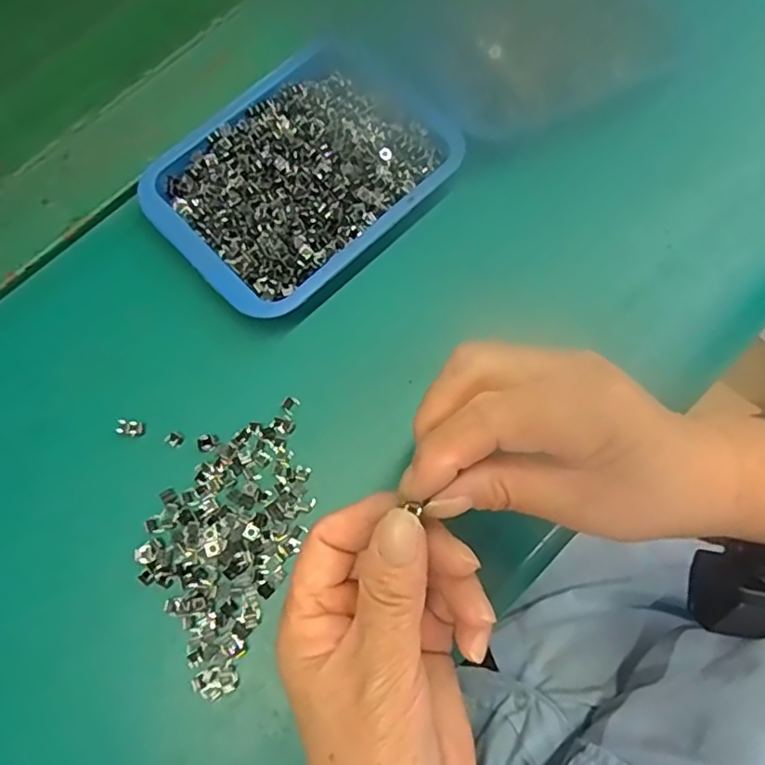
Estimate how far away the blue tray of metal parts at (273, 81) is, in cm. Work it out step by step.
Edges: (190, 264), (403, 84)
Physical size ≈ 15.4 cm
Size in the image = √((403 − 190)² + (264 − 84)²) = 279 px
Focal length ≈ 620 px
Distance from the camera = focal length × physical size ÷ size in the image = 620 × 15.4 ÷ 279 = 34.2 cm
